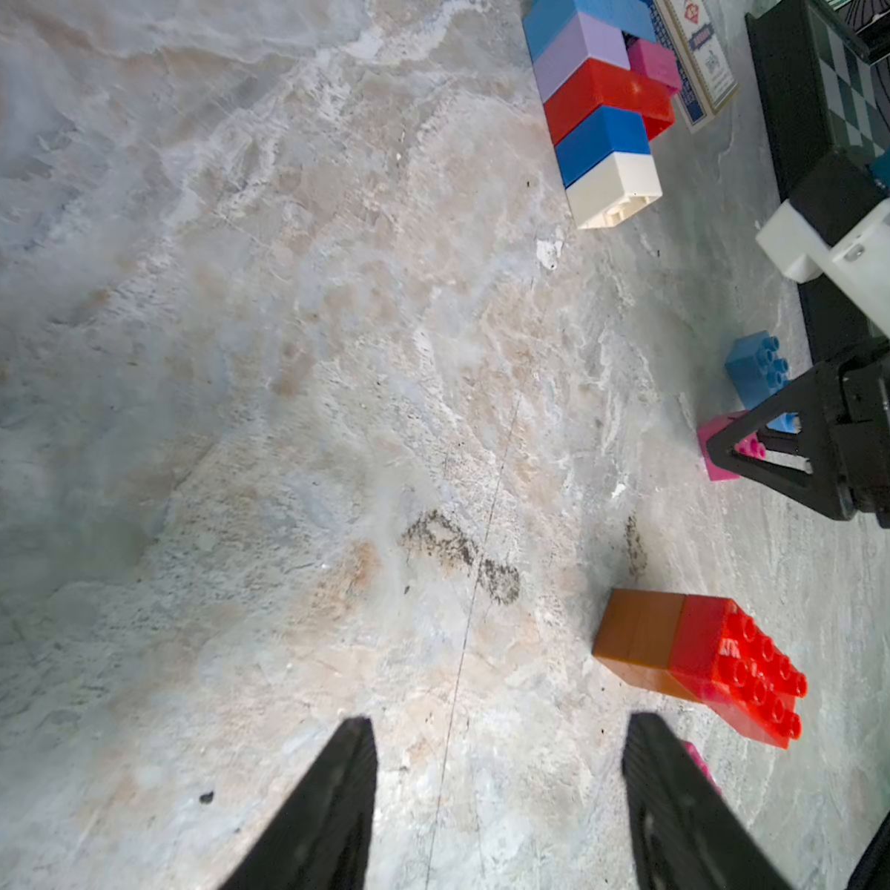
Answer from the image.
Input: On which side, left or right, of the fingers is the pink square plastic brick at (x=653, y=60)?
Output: right
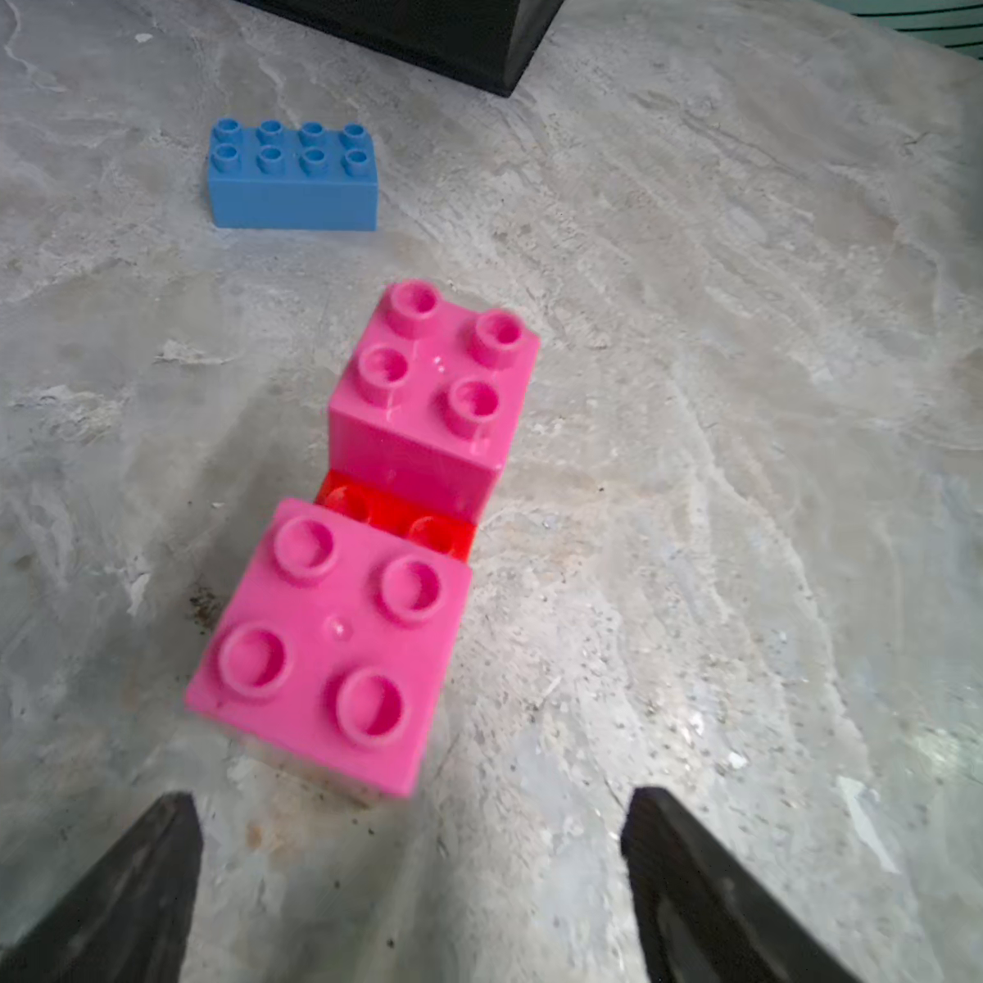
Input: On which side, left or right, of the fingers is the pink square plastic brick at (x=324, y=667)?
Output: left
